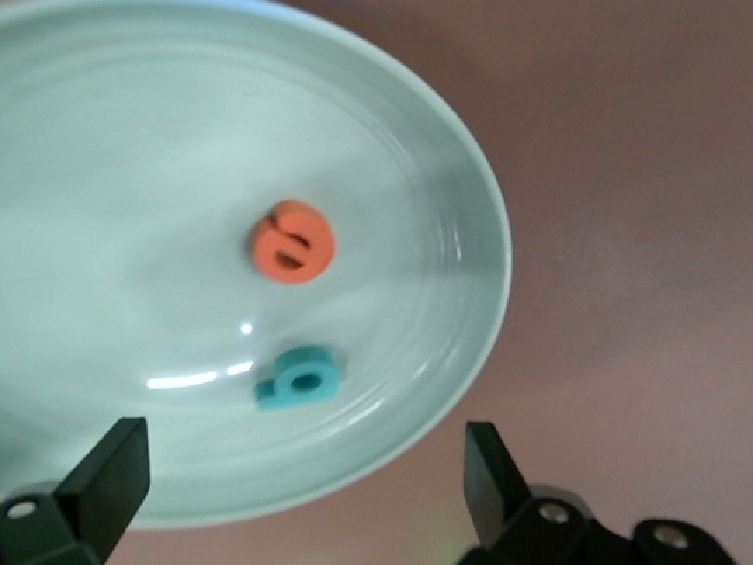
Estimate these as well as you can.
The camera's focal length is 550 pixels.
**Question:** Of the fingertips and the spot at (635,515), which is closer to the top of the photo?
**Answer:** The fingertips

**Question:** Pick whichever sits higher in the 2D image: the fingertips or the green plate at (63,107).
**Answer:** The green plate at (63,107)

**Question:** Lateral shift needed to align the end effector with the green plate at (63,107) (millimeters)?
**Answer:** Left: 62 mm

